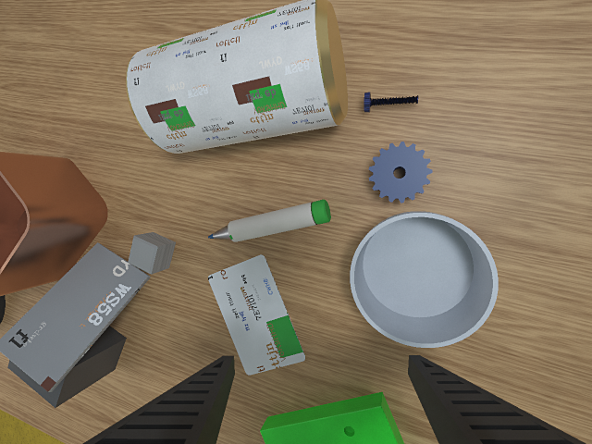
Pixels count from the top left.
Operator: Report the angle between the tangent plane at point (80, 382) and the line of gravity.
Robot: 0 degrees
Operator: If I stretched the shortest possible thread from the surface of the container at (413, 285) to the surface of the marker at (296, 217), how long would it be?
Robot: 2.6 centimeters
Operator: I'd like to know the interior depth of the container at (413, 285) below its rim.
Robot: 3.3 centimeters
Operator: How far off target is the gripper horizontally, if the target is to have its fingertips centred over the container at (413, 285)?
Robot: 4.7 centimeters
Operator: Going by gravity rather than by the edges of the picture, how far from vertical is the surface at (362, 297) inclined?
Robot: 3 degrees
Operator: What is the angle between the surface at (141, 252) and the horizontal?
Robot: 0 degrees
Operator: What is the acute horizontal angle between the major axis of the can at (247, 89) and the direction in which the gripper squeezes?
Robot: 6 degrees
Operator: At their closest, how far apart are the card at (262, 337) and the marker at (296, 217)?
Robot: 1.5 centimeters
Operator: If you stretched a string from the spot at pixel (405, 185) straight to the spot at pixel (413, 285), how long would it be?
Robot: 6.6 centimeters
